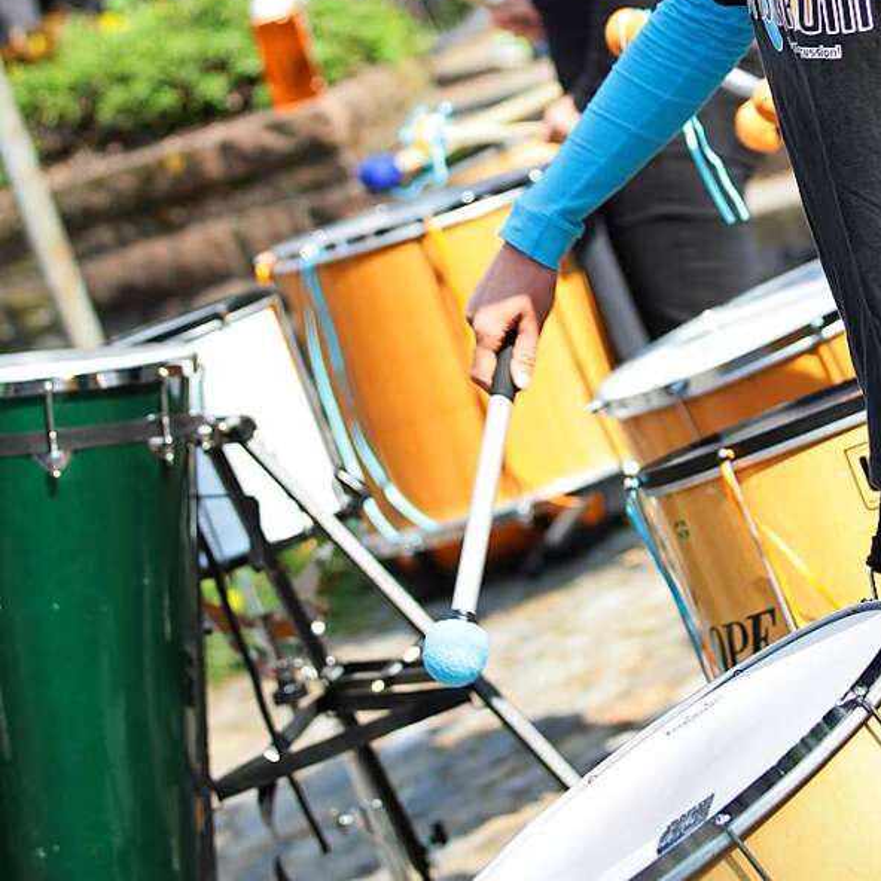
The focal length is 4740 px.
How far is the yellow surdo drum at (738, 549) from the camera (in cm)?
514.5
